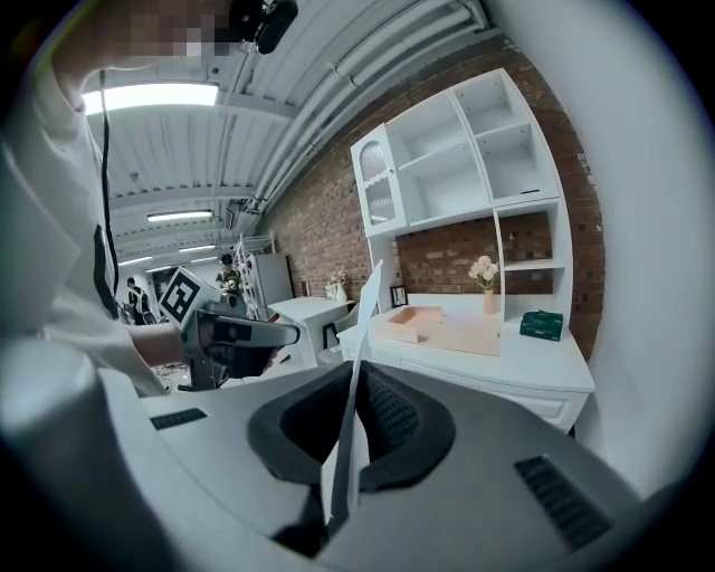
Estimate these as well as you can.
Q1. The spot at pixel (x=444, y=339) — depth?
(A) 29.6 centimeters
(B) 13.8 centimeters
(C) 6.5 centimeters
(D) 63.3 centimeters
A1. (D) 63.3 centimeters

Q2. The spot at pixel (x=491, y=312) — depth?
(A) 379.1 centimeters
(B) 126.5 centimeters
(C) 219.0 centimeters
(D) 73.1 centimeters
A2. (D) 73.1 centimeters

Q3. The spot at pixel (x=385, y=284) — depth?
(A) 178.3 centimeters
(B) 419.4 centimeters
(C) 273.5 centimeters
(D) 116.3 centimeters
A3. (D) 116.3 centimeters

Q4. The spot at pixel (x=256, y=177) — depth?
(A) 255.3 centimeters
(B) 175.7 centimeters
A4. (A) 255.3 centimeters

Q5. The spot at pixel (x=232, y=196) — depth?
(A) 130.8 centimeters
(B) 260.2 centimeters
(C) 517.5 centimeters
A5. (B) 260.2 centimeters

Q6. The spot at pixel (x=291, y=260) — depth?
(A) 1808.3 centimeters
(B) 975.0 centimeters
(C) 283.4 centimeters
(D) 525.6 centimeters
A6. (C) 283.4 centimeters

